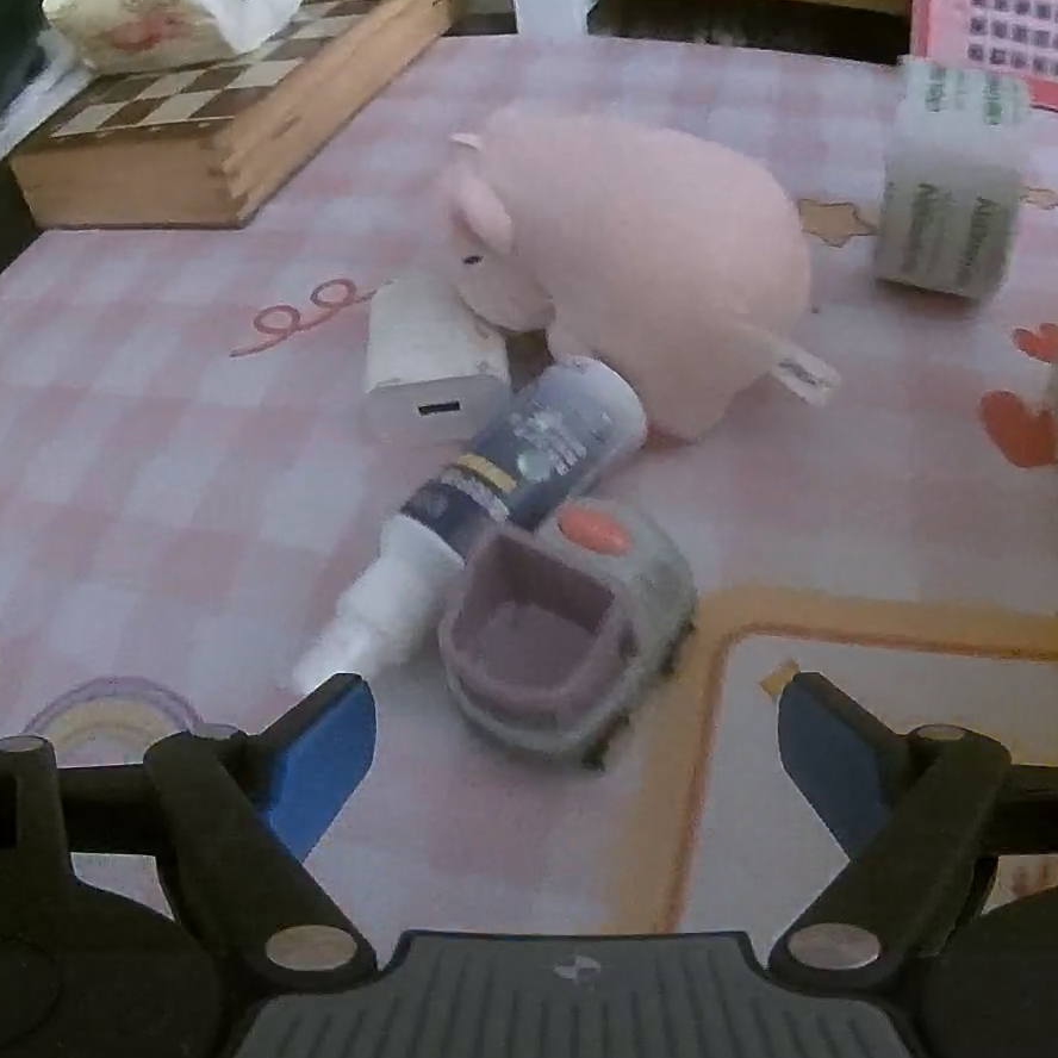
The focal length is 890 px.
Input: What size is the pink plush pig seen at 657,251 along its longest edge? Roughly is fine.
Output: 109 mm
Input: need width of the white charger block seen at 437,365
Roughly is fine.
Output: 44 mm
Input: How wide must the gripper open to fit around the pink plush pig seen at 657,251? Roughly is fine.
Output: 72 mm
